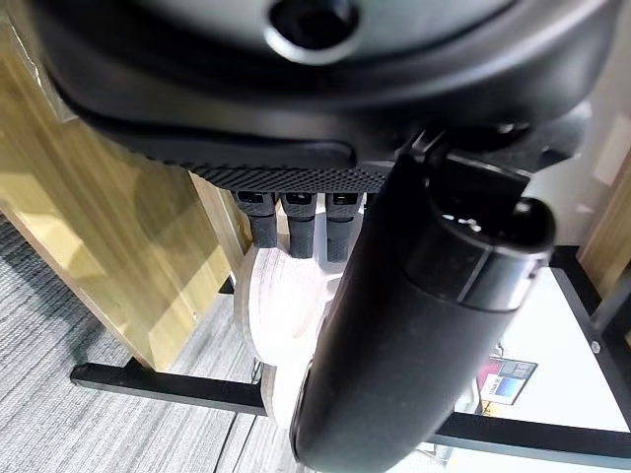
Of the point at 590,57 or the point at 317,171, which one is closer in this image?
the point at 590,57

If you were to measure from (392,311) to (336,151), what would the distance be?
0.04m

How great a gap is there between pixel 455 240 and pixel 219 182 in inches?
2.46

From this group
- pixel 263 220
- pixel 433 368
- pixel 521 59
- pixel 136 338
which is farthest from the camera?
pixel 136 338

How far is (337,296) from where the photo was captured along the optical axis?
0.08 m

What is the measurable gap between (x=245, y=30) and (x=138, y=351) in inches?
16.34

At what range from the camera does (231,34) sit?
0.04m

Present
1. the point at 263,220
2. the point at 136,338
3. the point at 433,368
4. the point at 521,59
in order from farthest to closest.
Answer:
the point at 136,338, the point at 263,220, the point at 433,368, the point at 521,59

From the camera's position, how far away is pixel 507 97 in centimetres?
4.8

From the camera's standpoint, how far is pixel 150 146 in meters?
0.06

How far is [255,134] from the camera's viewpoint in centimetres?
5.8

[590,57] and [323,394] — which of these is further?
[323,394]

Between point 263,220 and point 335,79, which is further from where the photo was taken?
point 263,220

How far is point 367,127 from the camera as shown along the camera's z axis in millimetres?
56

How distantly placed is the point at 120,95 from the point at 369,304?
0.06 meters

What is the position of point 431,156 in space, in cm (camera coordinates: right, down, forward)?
(1.9, -1.7, 5.6)

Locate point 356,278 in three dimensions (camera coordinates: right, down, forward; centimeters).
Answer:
(0.6, 0.7, 6.9)

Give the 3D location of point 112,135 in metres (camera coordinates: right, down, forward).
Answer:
(-0.044, -0.023, 0.060)

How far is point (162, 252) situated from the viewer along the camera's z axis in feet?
1.26

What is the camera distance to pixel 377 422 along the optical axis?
0.07 m

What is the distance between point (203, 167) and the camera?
7.2 centimetres

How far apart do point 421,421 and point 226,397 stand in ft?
0.93
